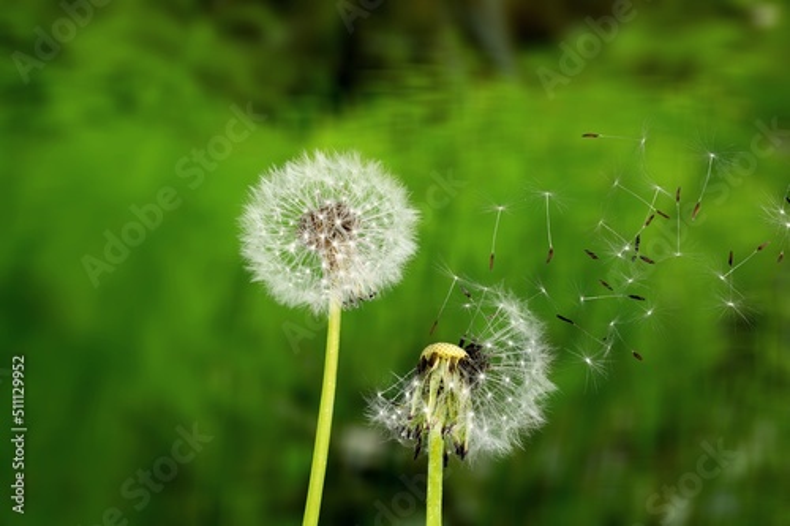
depth to the thin green stalk @ (324, 417) ... 38.9 cm
